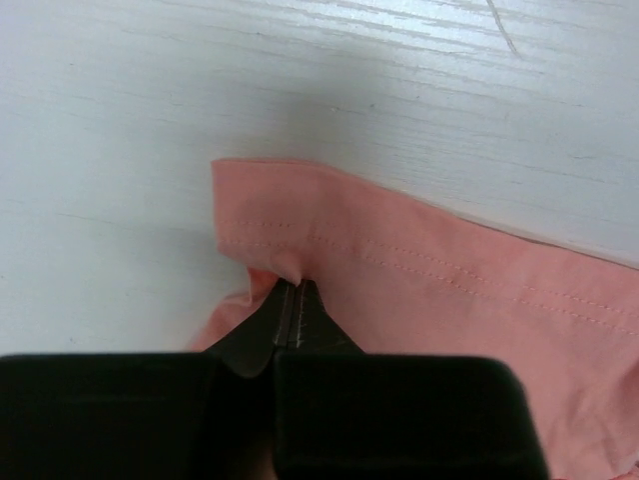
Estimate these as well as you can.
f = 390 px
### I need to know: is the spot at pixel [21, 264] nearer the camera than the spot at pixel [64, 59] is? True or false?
False.

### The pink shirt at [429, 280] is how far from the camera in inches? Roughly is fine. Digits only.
6

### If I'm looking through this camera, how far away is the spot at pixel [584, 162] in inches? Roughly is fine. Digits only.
5

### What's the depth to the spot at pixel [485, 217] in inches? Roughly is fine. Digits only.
5

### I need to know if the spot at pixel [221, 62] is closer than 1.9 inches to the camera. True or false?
False.

